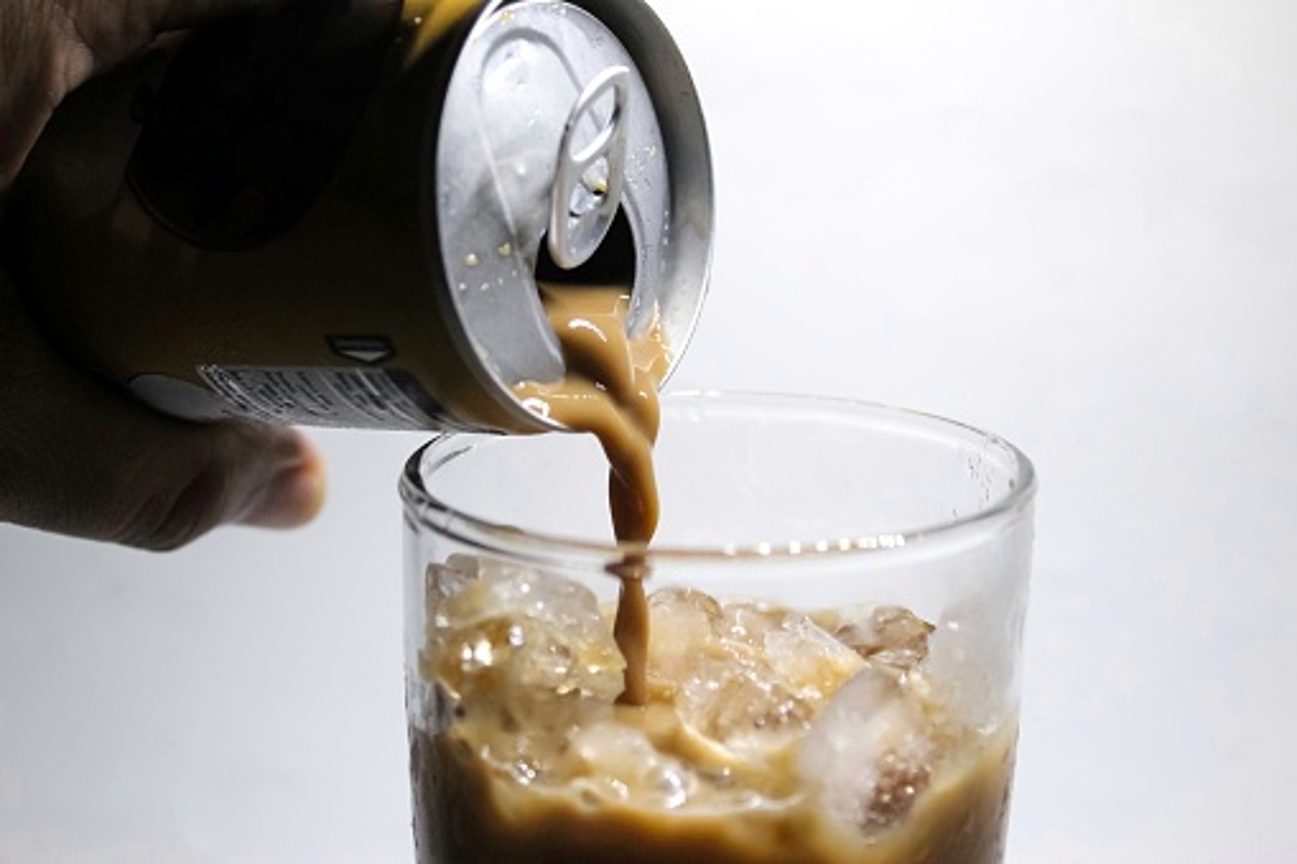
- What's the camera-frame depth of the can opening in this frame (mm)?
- 335 mm, roughly.
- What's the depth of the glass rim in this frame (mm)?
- 294 mm, roughly.
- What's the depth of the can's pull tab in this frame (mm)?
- 322 mm, roughly.
